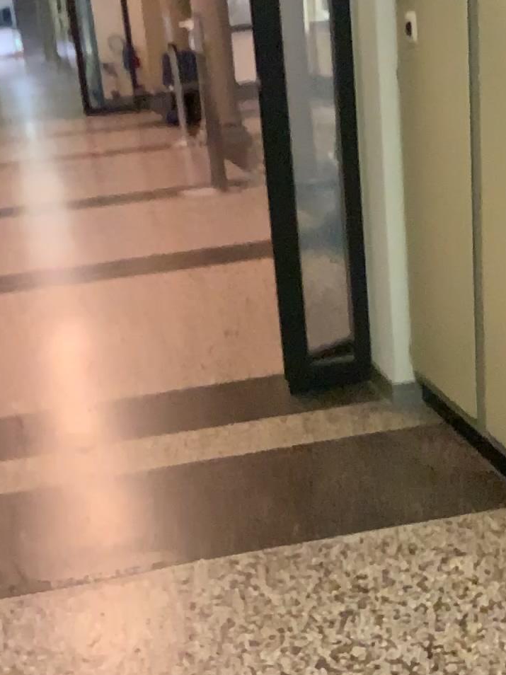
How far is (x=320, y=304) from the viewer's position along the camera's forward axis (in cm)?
445

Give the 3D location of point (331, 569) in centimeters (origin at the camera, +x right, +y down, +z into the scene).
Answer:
(21, 61, 293)

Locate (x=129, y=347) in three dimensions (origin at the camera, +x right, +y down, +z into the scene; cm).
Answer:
(-53, 4, 493)

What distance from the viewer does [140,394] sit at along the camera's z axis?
438cm

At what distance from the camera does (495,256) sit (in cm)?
317

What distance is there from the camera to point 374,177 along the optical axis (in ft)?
13.2

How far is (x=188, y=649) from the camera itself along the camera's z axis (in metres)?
2.64

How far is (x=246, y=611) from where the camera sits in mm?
2775

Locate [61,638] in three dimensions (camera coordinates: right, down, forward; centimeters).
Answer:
(-47, 74, 275)

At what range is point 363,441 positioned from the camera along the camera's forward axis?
373 cm

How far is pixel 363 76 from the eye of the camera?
3892mm

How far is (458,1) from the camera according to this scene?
317 cm
